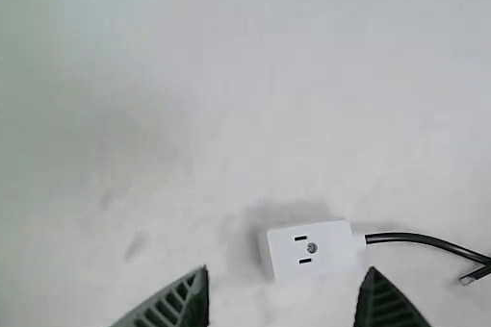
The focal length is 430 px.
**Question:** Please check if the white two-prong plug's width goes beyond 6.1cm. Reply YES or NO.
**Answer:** NO

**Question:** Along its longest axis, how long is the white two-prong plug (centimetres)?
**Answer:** Somewhere around 6.4cm.

